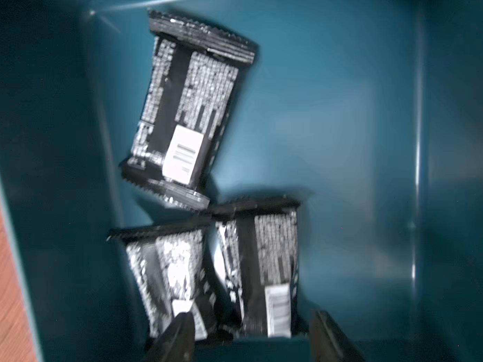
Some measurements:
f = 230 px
Operator: Relative to my fingertips, how far to the side is the black packet seen at <203, 59> in centimetres?
Robot: left by 2.8
Operator: How far past the fingertips, in the pointing direction, is the black packet seen at <203, 59> in centimetres? Number only.
Robot: 7.2
Operator: Find how much the black packet seen at <203, 59> is above or below the end effector axis, per the wrist camera. Answer in centimetres.
Robot: up by 9.2
